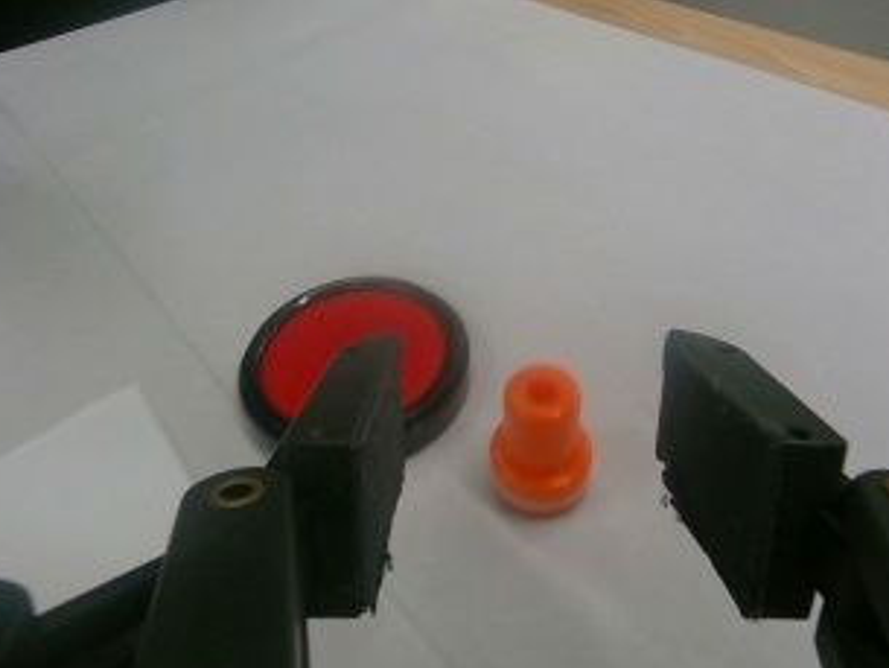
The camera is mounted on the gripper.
Width of the orange stamp please. Measure in cm. 2.5 centimetres
What distance separates the orange stamp from the camera (cm)? 14.7 centimetres
